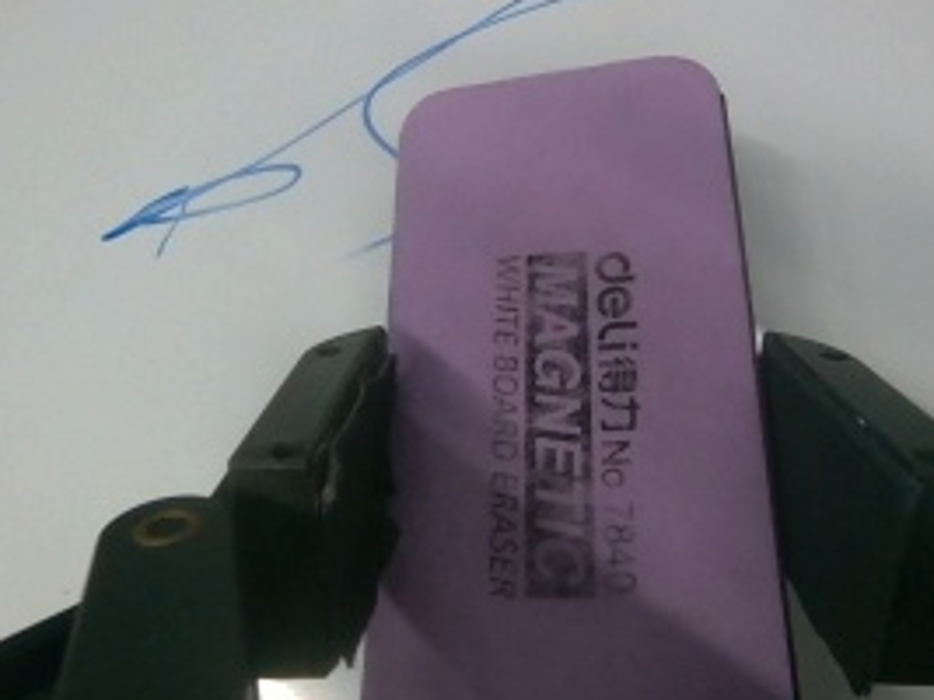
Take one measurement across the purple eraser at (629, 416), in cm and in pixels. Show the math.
True size ≈ 4.1 cm
Edges: (397, 416), (757, 416)
Size in the image = 757 - 397 = 360 px
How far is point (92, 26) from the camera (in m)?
0.192
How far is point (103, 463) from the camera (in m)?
0.145
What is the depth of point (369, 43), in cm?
16.9
